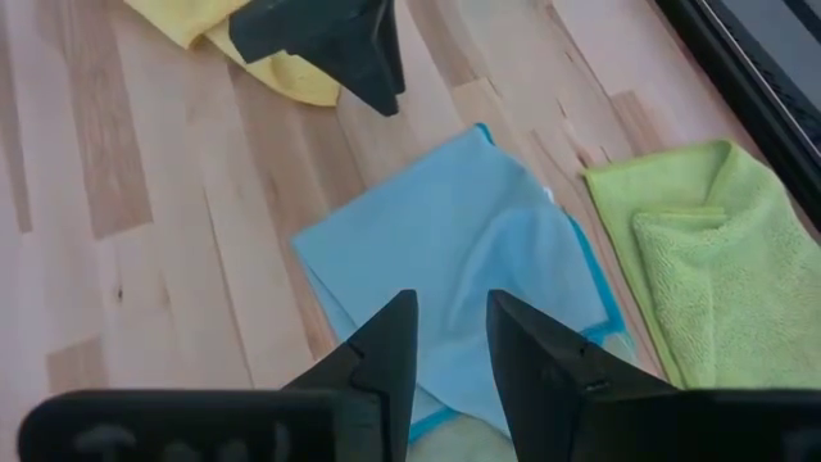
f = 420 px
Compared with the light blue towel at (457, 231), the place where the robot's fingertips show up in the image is lower.
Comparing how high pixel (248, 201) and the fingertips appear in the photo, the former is higher.
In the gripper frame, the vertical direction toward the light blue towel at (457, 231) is down.
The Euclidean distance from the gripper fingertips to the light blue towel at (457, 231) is 21.4 cm.
